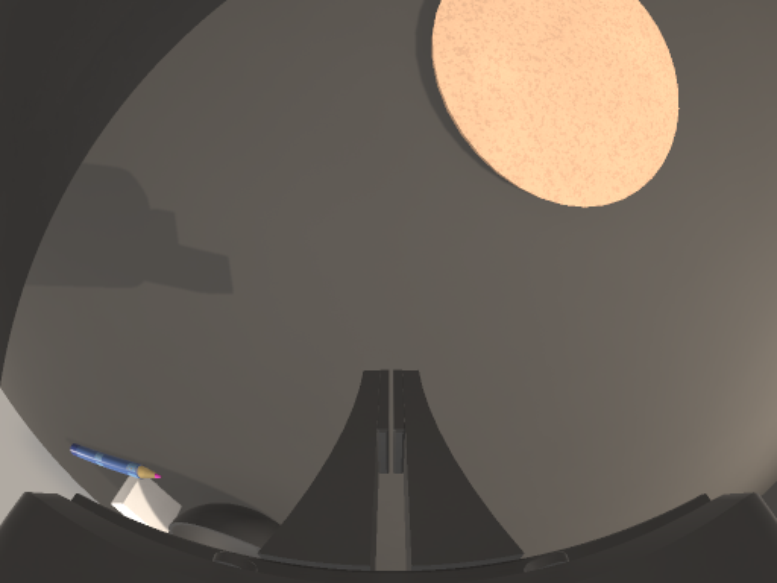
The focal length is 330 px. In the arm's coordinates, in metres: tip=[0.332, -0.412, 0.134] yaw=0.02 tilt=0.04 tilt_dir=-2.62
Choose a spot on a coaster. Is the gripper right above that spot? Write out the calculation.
Coaster: pixel (559, 93)
Going straight down, the gripper lands at: (395, 310)
Error right in the picture: about 0.056 m
Error up in the picture: about 0.082 m
Picture right, in the arm's axes = (cos(yaw), sin(yaw)) = (cos(0.02), sin(0.02)) = (1.000, 0.020)
Picture up, in the arm's axes = (-sin(yaw), cos(yaw)) = (-0.020, 1.000)
Move = error right * picture right + error up * picture up = 0.056 * (1.000, 0.020) + 0.082 * (-0.020, 1.000) = (0.054, 0.083) m
New position = tip + move = (0.332, -0.412) + (0.054, 0.083) = (0.386, -0.329) m
Distance to move = sqrt(0.054^2 + 0.083^2) = 0.099 m
Lined up (within 0.02 m)? 0.099 >= 0.02, so no
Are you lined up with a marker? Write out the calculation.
Marker: pixel (113, 462)
Going straight down, the gripper lands at: (395, 310)
Error right in the picture: about -0.231 m
Error up in the picture: about -0.145 m
Picture right, in the arm's axes = (cos(yaw), sin(yaw)) = (cos(0.02), sin(0.02)) = (1.000, 0.020)
Picture up, in the arm's axes = (-sin(yaw), cos(yaw)) = (-0.020, 1.000)
Move = error right * picture right + error up * picture up = -0.231 * (1.000, 0.020) + (-0.145) * (-0.020, 1.000) = (-0.228, -0.150) m
New position = tip + move = (0.332, -0.412) + (-0.228, -0.150) = (0.104, -0.562) m
Distance to move = sqrt((-0.228)^2 + (-0.150)^2) = 0.273 m
Lined up (within 0.02 m)? 0.273 >= 0.02, so no
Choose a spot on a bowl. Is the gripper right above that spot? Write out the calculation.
Bowl: pixel (228, 524)
Going straight down, the gripper lands at: (395, 310)
Error right in the picture: about -0.101 m
Error up in the picture: about -0.137 m
Picture right, in the arm's axes = (cos(yaw), sin(yaw)) = (cos(0.02), sin(0.02)) = (1.000, 0.020)
Picture up, in the arm's axes = (-sin(yaw), cos(yaw)) = (-0.020, 1.000)
Move = error right * picture right + error up * picture up = -0.101 * (1.000, 0.020) + (-0.137) * (-0.020, 1.000) = (-0.098, -0.139) m
New position = tip + move = (0.332, -0.412) + (-0.098, -0.139) = (0.234, -0.551) m
Distance to move = sqrt((-0.098)^2 + (-0.139)^2) = 0.170 m
Lined up (within 0.02 m)? 0.170 >= 0.02, so no
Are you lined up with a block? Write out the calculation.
Block: pixel (146, 503)
Going straight down, the gripper lands at: (395, 310)
Error right in the picture: about -0.197 m
Error up in the picture: about -0.171 m
Picture right, in the arm's axes = (cos(yaw), sin(yaw)) = (cos(0.02), sin(0.02)) = (1.000, 0.020)
Picture up, in the arm's axes = (-sin(yaw), cos(yaw)) = (-0.020, 1.000)
Move = error right * picture right + error up * picture up = -0.197 * (1.000, 0.020) + (-0.171) * (-0.020, 1.000) = (-0.194, -0.175) m
New position = tip + move = (0.332, -0.412) + (-0.194, -0.175) = (0.138, -0.587) m
Distance to move = sqrt((-0.194)^2 + (-0.175)^2) = 0.261 m
Lined up (within 0.02 m)? 0.261 >= 0.02, so no
